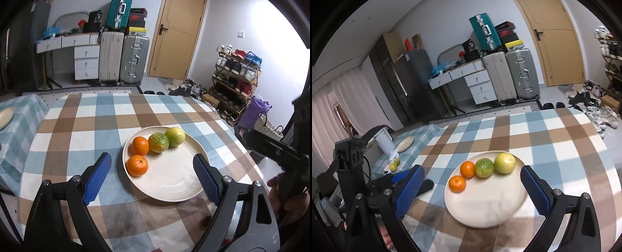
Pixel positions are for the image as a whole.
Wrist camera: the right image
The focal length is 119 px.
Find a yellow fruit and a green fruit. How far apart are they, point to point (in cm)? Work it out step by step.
Yellow fruit: at (505, 162), depth ~ 24.4 cm
Green fruit: at (483, 168), depth ~ 25.8 cm
Difference in the image plane ~ 4.6 cm
Depth difference = 25.8 - 24.4 = 1.4 cm
Distance = sqrt(difference in the image plane**2 + depth difference**2) = sqrt(4.6**2 + 1.4**2) = 4.8 cm
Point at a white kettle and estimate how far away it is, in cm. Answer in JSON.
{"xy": [384, 143], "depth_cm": 89.0}
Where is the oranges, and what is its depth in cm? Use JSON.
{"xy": [457, 183], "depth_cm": 25.8}
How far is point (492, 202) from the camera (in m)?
0.219
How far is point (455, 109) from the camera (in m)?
2.257
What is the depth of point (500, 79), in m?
1.468
